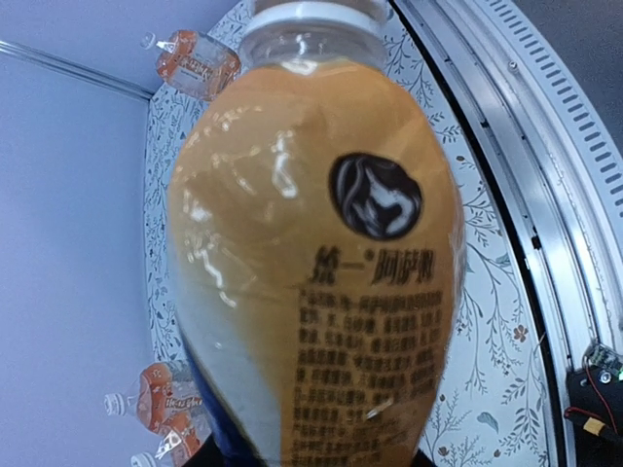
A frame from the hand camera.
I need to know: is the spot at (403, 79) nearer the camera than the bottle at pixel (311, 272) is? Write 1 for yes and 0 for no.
0
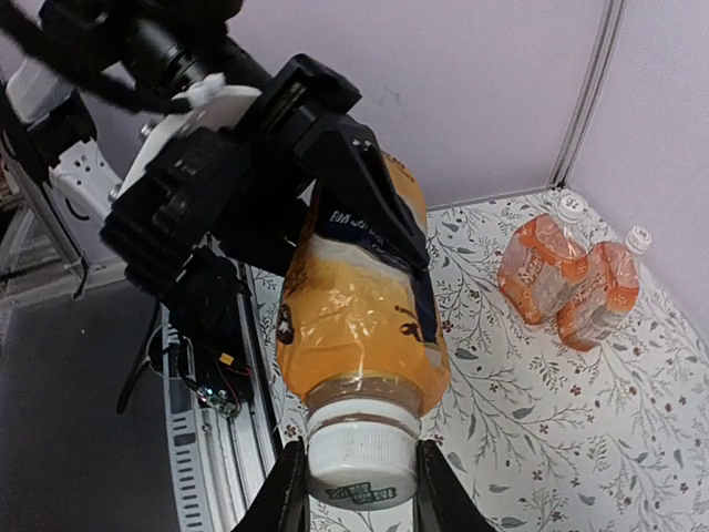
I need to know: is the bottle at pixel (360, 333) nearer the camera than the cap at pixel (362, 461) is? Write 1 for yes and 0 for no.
0
